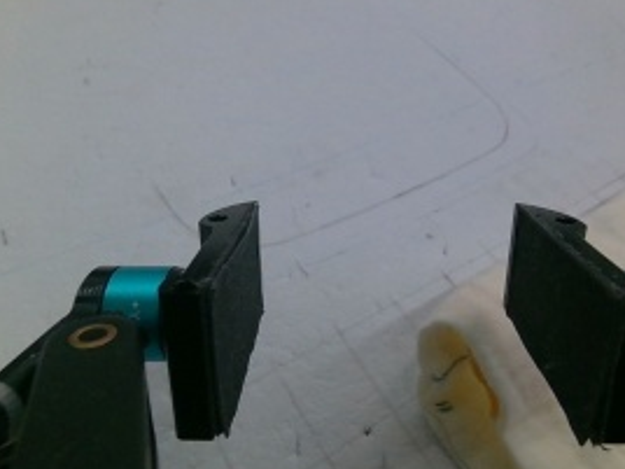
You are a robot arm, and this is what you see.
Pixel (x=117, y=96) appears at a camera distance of 7.3 inches.
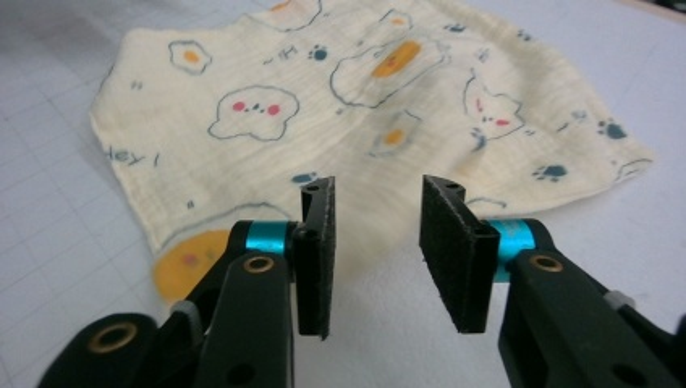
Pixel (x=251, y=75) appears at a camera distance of 9.6 inches.
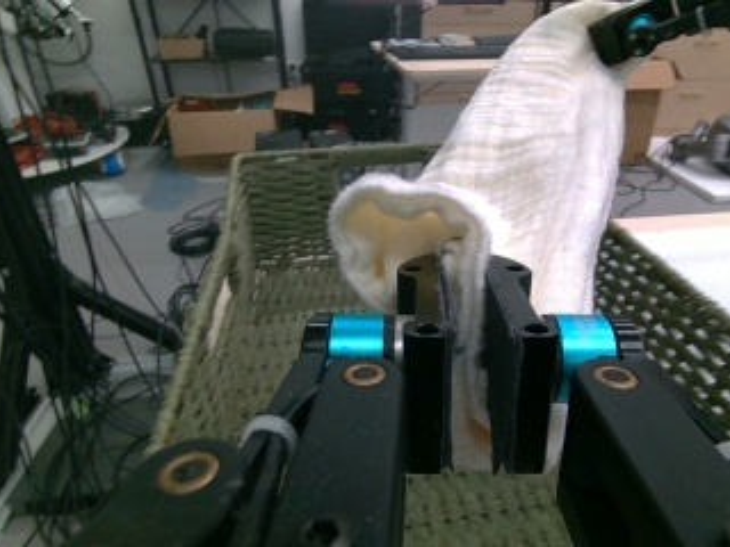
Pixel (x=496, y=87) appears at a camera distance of 9.3 inches.
